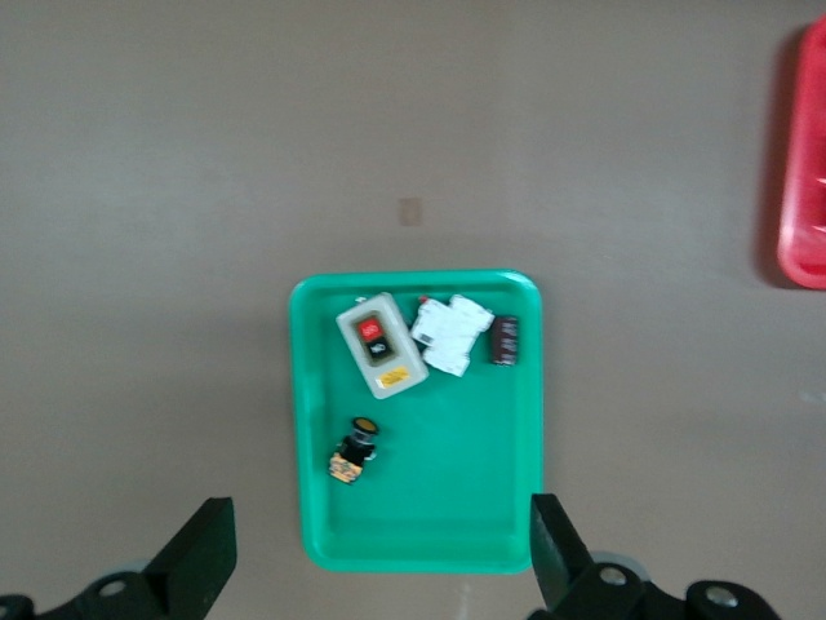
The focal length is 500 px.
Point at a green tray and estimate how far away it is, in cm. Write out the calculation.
Position in the image: (440, 504)
Edge pixels: (415, 272), (420, 571)
Span in pixels = sqrt((420 - 415)**2 + (571 - 272)**2) = 299 px
Real span ~ 32.8 cm
Depth = focal length * real span / span in pixels = 500 * 32.8 / 299 = 54.8 cm
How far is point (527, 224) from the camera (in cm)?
53.3
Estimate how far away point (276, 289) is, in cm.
56.0
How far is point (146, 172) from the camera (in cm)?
55.7
